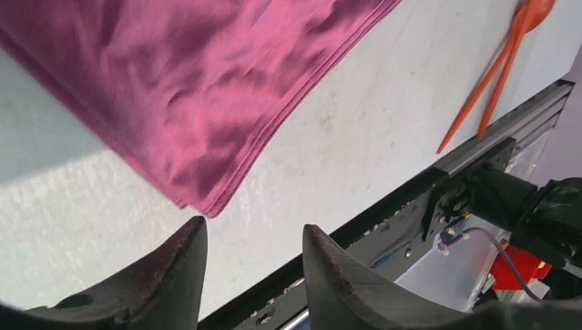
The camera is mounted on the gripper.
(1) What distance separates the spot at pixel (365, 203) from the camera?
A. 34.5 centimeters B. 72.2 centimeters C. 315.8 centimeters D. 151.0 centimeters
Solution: A.
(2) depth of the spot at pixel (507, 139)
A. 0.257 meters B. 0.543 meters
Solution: B.
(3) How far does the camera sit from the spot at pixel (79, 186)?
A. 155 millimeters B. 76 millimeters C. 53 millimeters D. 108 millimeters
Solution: A.
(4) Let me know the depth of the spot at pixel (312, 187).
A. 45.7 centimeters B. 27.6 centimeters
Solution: B.
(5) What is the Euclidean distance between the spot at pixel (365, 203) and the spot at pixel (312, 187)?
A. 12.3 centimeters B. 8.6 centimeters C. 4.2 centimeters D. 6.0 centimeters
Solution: B.
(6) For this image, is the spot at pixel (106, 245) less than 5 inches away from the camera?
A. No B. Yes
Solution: A.
